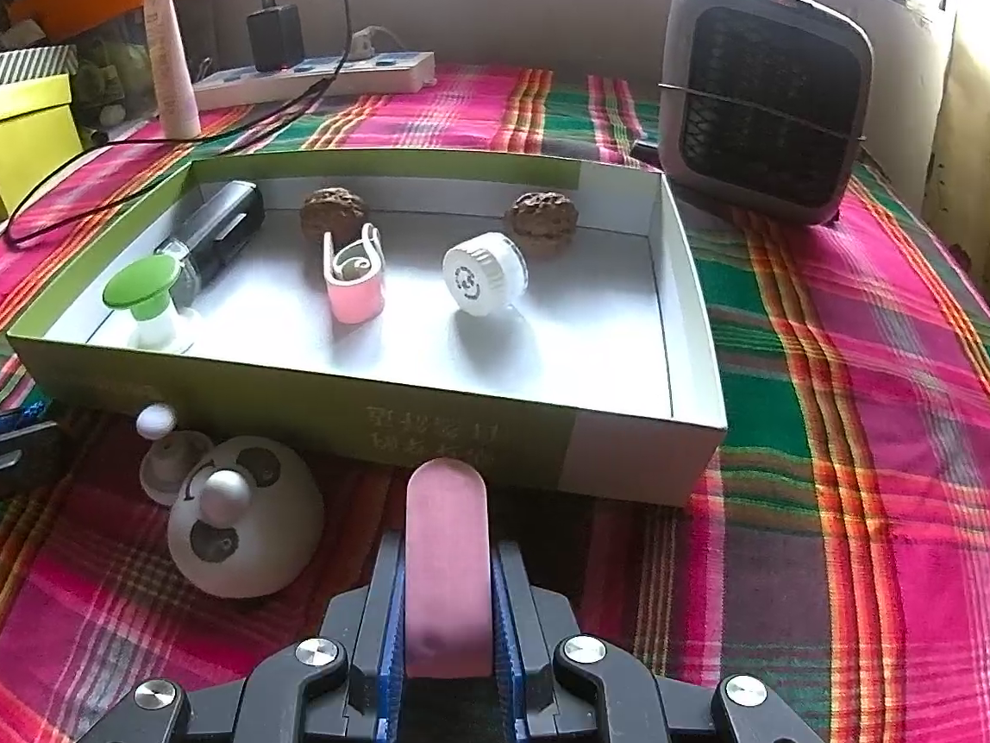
Q1. hey which is further back, the heater at pixel <761, 97> or the white panda dome at pixel <244, 519>
A1. heater

Q2. I want the one farther from the camera, the small white knob at pixel <171, 459> or the pink clip at pixel <354, 278>.
A2. pink clip

